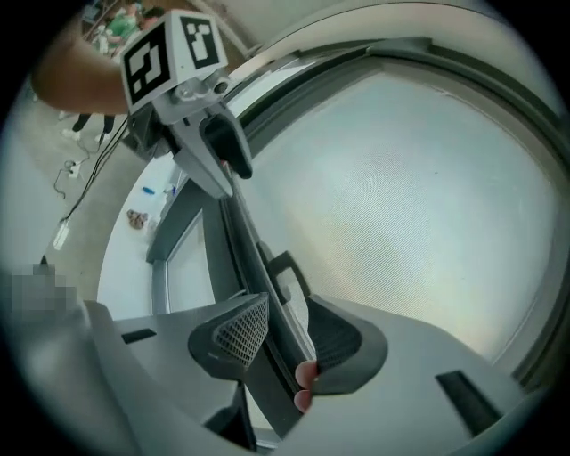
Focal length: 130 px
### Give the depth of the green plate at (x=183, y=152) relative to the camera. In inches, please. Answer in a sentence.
I don't see a green plate.

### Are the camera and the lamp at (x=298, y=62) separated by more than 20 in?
I can't find the lamp in this picture.

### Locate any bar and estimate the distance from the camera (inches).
(x=245, y=240), 9.9 in

